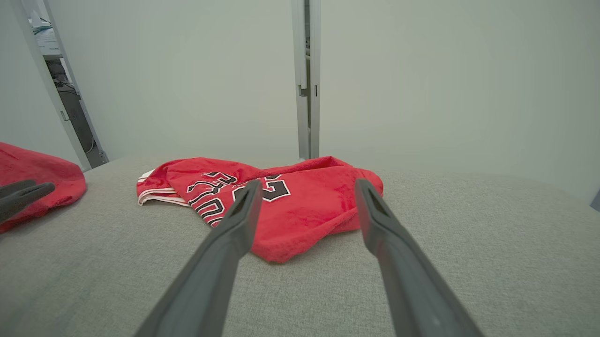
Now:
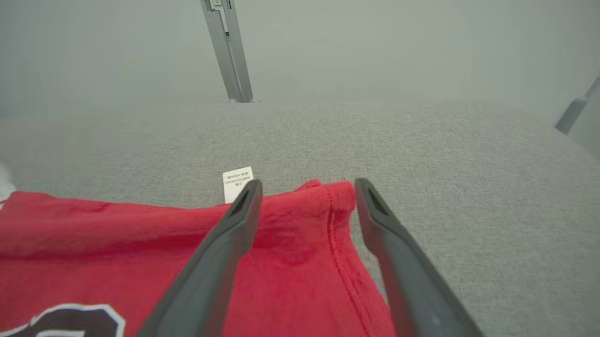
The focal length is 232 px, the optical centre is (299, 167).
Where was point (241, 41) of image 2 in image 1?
[319, 117]
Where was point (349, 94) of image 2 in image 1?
[400, 163]
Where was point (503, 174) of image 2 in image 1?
[539, 225]
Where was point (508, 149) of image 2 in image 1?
[542, 210]
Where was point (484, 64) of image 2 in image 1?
[518, 148]
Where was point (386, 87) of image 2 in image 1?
[433, 161]
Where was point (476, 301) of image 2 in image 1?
[528, 288]
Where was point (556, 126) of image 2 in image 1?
[590, 205]
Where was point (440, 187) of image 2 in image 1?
[496, 228]
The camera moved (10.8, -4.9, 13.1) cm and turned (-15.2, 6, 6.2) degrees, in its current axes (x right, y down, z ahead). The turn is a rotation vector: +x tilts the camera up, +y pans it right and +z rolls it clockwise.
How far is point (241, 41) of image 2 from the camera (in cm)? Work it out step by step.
Same point in image 1: (319, 117)
Lens distortion: small
Corrected for the turn = (319, 117) rotated by (15.2, -6, -6.2) degrees = (286, 46)
Shift in x = 286 - 241 = 45 px
Pixels from centre = 286 - 299 = -13 px
Depth = (focal length * move right - pixels from centre * move ahead) / shift = (232 * 10.8 - (-13) * 13.1) / 45 = (2505.6 - (-170.3)) / 45 = 2675.9 / 45 = 59.5 cm
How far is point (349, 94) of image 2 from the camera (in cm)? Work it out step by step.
Same point in image 1: (400, 163)
Lens distortion: small
Corrected for the turn = (400, 163) rotated by (15.2, -6, -6.2) degrees = (372, 91)
Shift in x = 372 - 349 = 23 px
Pixels from centre = 372 - 299 = 73 px
Depth = (focal length * move right - pixels from centre * move ahead) / shift = (232 * 10.8 - 73 * 13.1) / 23 = (2505.6 - 956.3) / 23 = 1549.3 / 23 = 67.4 cm
